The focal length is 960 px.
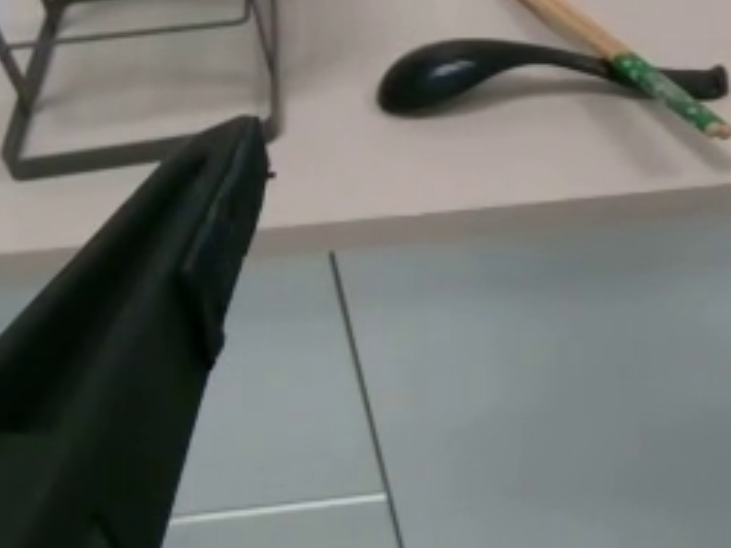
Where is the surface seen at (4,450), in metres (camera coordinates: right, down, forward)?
(-0.028, 0.014, 0.084)

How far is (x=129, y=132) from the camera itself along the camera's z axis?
0.459 metres

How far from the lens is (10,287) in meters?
0.437

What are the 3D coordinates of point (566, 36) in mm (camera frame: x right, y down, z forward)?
(102, -122, 471)

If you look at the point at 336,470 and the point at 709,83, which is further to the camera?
the point at 336,470

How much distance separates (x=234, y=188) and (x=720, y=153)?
325mm

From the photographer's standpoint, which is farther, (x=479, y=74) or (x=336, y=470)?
(x=336, y=470)

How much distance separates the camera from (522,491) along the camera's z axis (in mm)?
584

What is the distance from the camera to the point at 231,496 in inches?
22.87

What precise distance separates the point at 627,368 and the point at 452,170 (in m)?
0.160

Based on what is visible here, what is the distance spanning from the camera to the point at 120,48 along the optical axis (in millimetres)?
510

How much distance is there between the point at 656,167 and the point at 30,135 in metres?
0.284

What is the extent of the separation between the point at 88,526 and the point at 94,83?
43.4 centimetres

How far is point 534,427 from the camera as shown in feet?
1.740

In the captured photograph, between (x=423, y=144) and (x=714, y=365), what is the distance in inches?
8.05

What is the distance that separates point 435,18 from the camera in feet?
1.639

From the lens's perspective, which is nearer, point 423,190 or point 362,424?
point 423,190

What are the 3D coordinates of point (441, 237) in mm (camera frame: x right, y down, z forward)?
(33, -16, 402)

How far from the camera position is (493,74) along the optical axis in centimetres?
43.1

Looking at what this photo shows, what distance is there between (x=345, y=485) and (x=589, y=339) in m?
0.179

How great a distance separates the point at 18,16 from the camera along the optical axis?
0.543 metres
